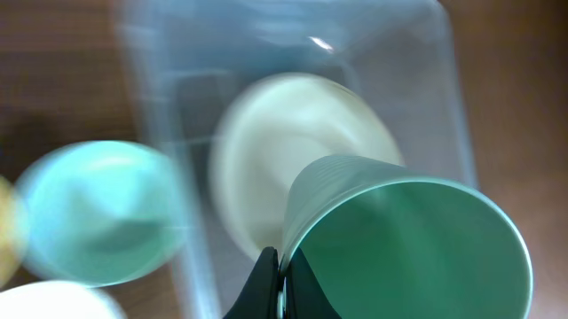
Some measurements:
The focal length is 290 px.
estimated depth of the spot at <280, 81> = 288 mm.
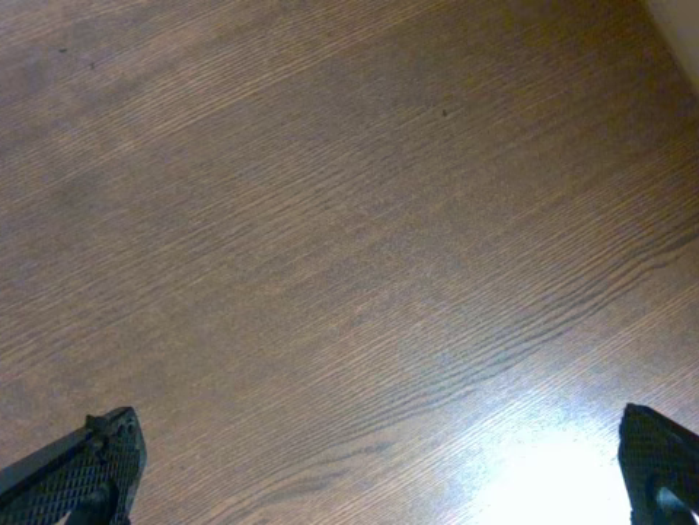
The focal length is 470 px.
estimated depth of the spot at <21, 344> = 326 mm.
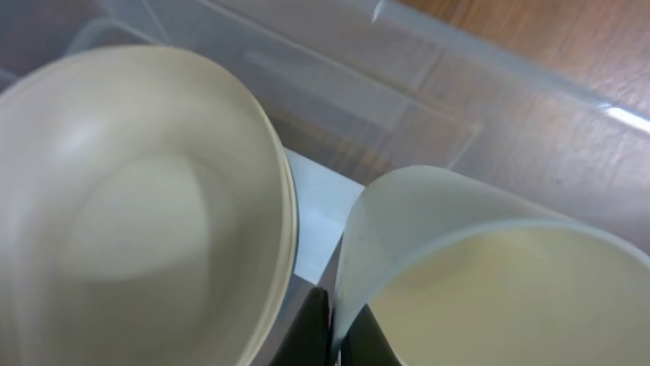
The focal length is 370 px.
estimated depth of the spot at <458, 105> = 256 mm.
